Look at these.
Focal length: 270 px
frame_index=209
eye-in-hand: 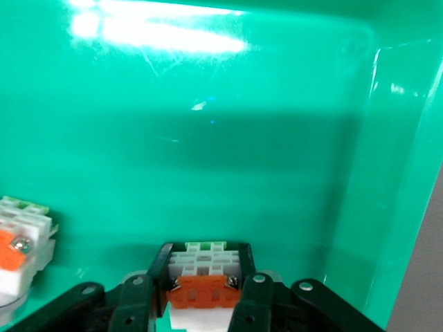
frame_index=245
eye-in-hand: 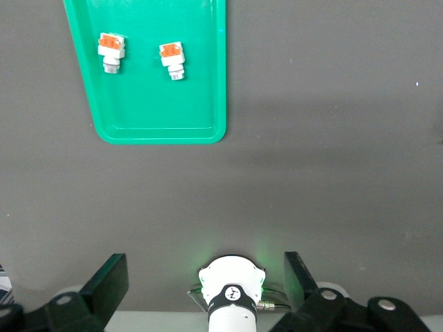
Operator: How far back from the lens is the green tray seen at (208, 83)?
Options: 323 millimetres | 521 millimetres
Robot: 521 millimetres
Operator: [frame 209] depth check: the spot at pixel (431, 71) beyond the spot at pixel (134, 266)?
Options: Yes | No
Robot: No
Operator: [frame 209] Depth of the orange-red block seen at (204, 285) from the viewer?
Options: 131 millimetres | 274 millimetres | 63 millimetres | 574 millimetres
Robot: 131 millimetres
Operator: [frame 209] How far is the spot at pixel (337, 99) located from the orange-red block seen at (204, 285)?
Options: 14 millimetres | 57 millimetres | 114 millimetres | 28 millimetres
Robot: 114 millimetres
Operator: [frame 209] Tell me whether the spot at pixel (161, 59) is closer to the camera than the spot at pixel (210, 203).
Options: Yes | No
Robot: Yes
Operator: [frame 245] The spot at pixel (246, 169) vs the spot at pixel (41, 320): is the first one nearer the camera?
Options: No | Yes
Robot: No
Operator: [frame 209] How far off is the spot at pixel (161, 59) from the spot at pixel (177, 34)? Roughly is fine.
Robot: 14 millimetres
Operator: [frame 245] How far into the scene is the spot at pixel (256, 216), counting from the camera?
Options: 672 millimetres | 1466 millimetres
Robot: 672 millimetres
